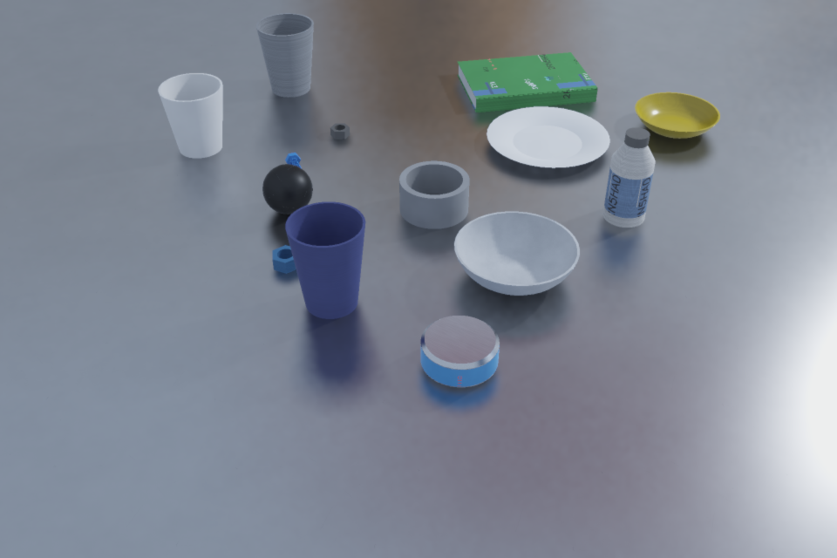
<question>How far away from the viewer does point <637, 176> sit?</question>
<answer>1135mm</answer>
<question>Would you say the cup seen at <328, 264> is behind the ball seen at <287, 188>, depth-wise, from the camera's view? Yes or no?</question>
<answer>no</answer>
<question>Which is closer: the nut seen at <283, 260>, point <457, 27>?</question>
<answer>the nut seen at <283, 260></answer>
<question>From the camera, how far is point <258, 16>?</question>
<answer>1743mm</answer>
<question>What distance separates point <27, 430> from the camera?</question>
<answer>908mm</answer>
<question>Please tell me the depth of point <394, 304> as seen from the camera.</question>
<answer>1062mm</answer>
